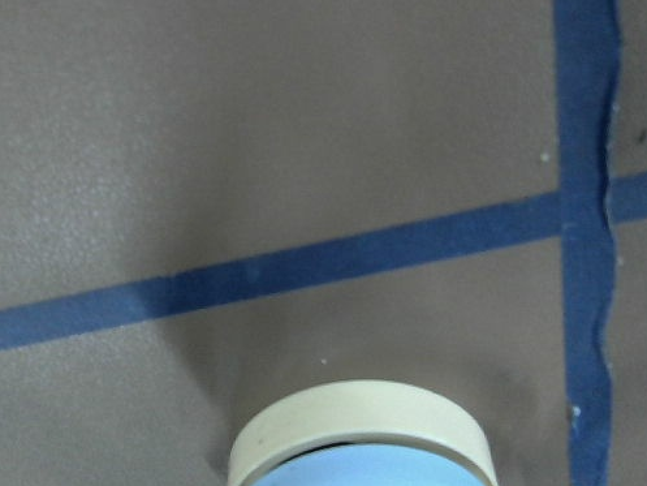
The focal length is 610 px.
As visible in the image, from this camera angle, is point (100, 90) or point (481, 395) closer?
point (100, 90)

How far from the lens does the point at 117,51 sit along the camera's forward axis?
0.110m

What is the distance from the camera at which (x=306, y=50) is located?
11.0cm

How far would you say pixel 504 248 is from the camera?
0.133 m

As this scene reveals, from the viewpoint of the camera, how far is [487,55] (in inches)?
4.38

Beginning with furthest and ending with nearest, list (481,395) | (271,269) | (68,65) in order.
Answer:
(481,395)
(271,269)
(68,65)

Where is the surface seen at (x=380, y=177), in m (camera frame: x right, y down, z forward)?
(0.012, -0.013, 0.123)

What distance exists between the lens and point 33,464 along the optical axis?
0.166 m

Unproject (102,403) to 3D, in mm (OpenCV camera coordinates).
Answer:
(-56, 41, 155)

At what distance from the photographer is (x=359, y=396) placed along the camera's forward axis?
0.140 metres

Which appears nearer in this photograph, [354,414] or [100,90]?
[100,90]

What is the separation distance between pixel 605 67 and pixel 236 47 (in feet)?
0.226

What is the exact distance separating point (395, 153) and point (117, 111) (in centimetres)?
5.5

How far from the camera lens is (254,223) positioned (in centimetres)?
12.9

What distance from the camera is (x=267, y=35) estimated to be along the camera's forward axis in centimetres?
10.9

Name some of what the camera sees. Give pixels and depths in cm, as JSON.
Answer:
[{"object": "blue tape crossing", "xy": [586, 213], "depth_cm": 12.9}]

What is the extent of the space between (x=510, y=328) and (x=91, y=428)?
0.110m

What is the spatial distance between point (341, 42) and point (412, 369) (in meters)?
0.081
